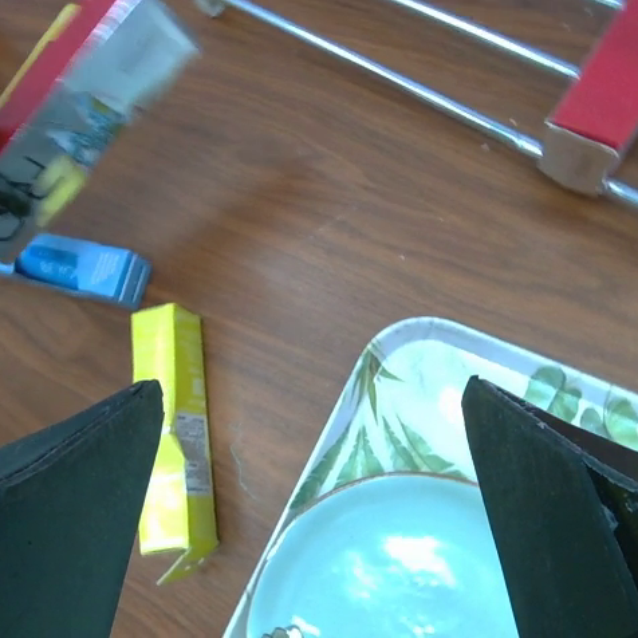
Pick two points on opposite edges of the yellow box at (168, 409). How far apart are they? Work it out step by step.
Real size ≈ 17.4 cm
Opposite edges: (160, 306), (181, 576)
Apparent size = √((181 − 160)² + (576 − 306)²) = 271 px
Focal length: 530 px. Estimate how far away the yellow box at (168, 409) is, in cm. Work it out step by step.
Distance from the camera = focal length × real size ÷ apparent size = 530 × 17.4 ÷ 271 = 34.0 cm
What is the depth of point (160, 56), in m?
0.295
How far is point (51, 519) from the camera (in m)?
0.088
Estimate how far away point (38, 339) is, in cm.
42.5
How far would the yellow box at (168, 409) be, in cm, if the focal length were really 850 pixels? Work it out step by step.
Distance from the camera = focal length × real size ÷ apparent size = 850 × 17.4 ÷ 271 = 54.6 cm
